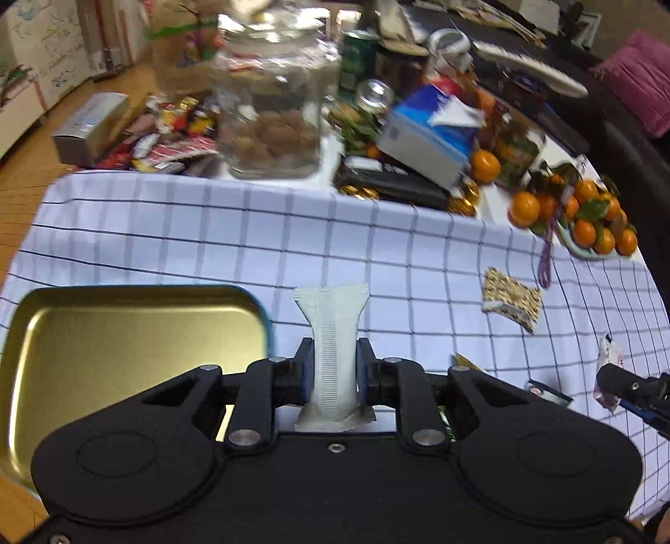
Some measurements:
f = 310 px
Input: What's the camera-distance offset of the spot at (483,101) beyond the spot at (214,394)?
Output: About 0.374 m
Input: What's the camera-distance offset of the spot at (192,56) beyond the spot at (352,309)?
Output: About 0.239 m
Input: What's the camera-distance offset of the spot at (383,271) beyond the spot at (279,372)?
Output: About 0.203 m
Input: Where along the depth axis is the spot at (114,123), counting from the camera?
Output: About 0.347 m
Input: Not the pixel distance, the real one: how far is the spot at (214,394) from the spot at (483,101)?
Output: About 0.589 m
